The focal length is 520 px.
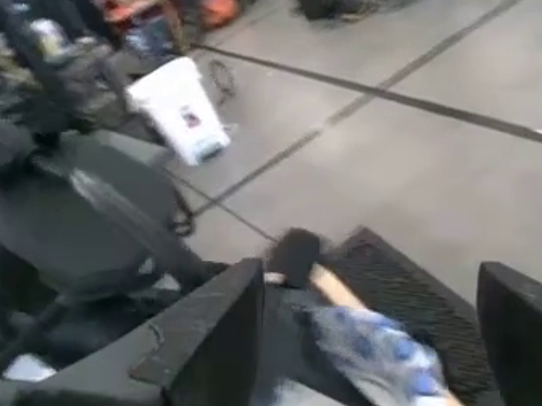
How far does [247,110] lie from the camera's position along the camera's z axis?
3601 millimetres

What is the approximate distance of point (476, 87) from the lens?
2559 millimetres

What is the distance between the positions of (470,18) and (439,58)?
0.47 meters

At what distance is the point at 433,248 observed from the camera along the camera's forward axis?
71.37 inches

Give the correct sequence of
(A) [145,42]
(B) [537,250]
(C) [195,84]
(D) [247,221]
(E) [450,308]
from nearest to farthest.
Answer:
1. (E) [450,308]
2. (B) [537,250]
3. (D) [247,221]
4. (C) [195,84]
5. (A) [145,42]

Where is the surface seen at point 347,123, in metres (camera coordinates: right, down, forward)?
(0.433, -0.445, 2.885)

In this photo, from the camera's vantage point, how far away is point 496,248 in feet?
5.50

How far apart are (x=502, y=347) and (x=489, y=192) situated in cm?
198.5

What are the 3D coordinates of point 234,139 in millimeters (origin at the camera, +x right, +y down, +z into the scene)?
(-214, -396, 3282)

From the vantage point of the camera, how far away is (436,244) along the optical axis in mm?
1819

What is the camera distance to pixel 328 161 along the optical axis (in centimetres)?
263.0

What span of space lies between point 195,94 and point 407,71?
1.26 m

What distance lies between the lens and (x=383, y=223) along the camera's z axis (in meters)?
2.06

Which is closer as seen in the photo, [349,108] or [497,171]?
[497,171]

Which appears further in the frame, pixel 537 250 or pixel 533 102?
pixel 533 102

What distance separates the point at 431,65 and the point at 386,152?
85.8 cm

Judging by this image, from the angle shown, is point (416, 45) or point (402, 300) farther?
point (416, 45)

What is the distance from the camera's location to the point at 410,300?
95.5 cm

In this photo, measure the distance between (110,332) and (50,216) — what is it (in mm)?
60

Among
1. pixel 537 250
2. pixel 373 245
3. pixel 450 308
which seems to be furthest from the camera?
pixel 537 250

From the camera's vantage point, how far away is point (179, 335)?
7.5 centimetres

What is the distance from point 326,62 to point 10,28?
108.02 inches

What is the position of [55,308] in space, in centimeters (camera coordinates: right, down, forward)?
(-10.0, 5.0, 25.8)
